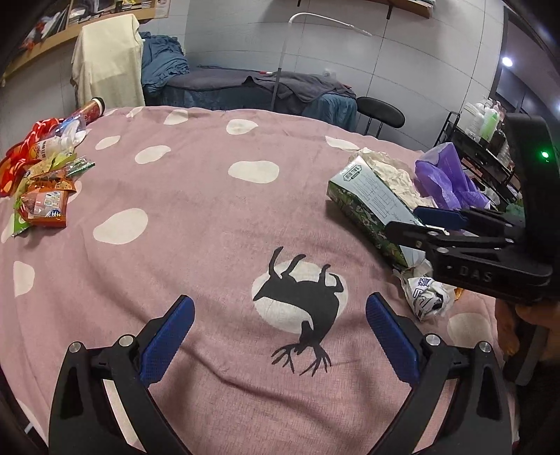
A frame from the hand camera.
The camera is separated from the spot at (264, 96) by 79 centimeters.
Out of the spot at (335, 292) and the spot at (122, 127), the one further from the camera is the spot at (122, 127).
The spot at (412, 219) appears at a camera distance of 17 centimeters.
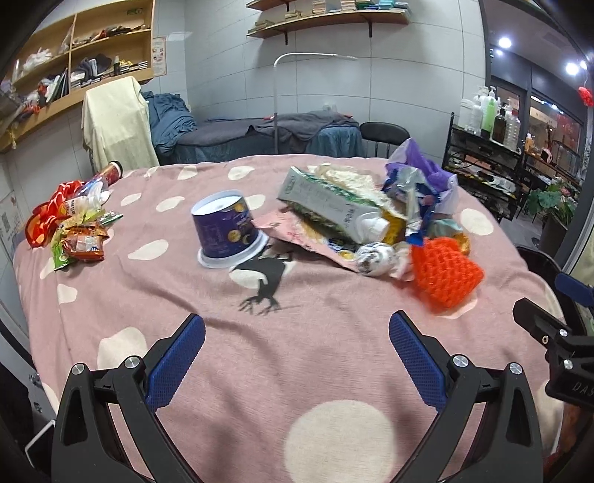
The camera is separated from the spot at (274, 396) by 12 centimeters.
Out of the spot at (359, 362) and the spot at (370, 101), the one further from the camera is the spot at (370, 101).
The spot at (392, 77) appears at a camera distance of 102 centimeters.
